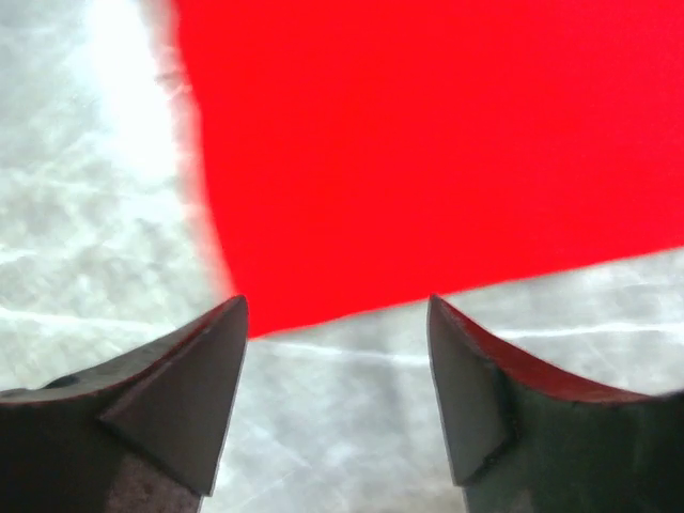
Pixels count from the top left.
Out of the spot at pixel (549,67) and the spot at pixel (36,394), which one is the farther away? the spot at pixel (549,67)
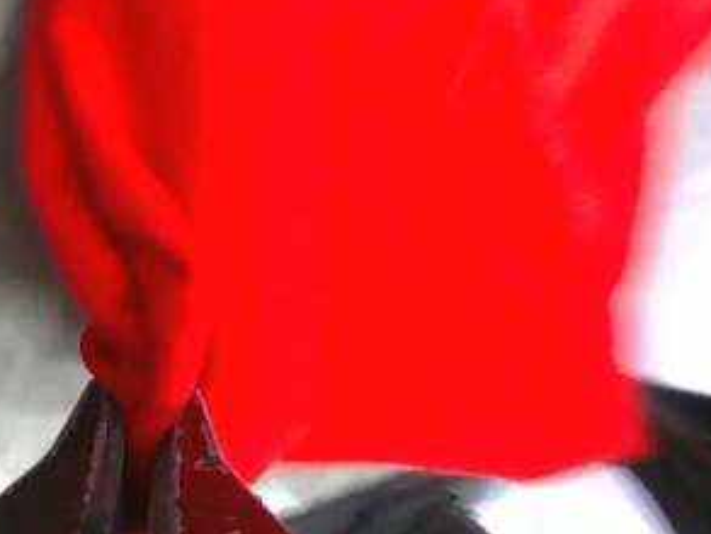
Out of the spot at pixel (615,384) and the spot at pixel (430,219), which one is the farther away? the spot at pixel (615,384)
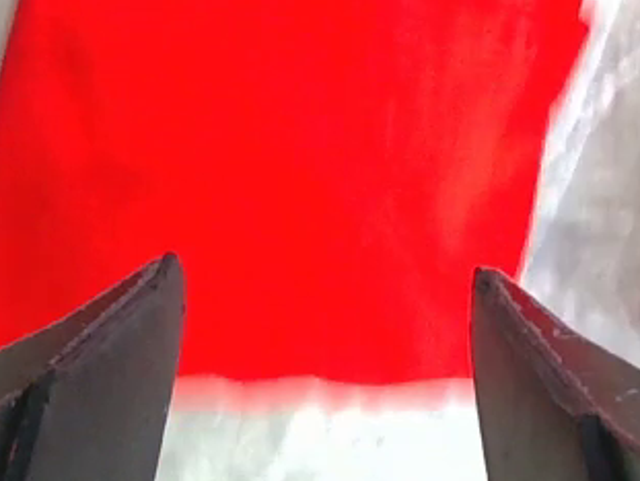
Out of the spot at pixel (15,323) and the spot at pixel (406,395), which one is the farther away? the spot at pixel (406,395)
